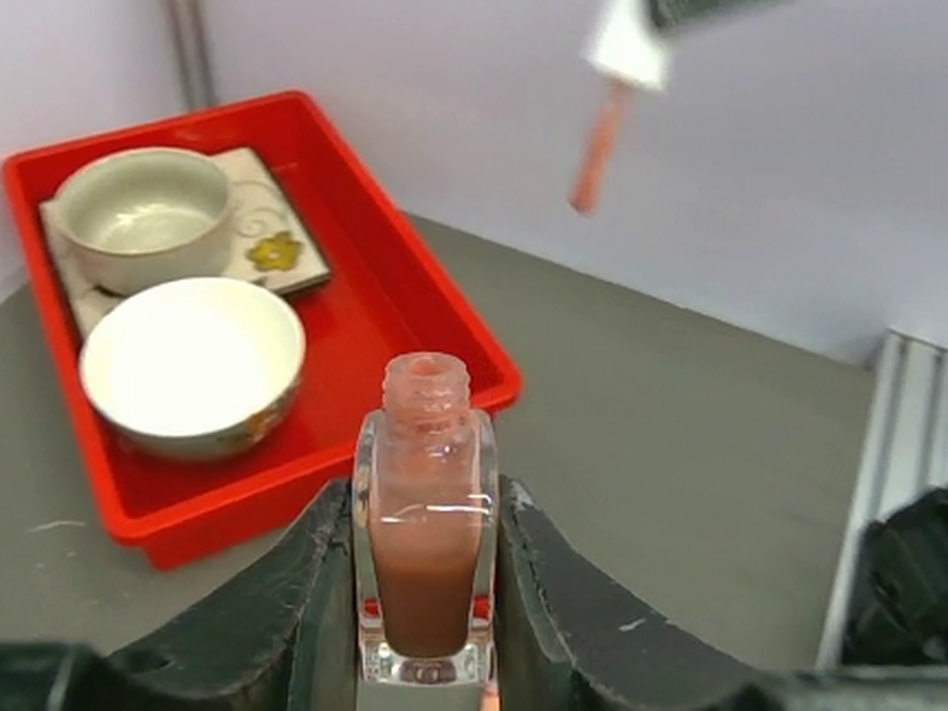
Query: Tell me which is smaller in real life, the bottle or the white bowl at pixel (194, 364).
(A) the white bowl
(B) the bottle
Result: B
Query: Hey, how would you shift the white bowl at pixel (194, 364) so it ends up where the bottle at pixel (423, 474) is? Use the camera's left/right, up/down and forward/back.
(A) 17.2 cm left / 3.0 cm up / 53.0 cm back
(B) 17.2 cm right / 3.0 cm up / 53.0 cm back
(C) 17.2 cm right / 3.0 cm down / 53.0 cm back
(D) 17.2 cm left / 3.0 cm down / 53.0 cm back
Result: C
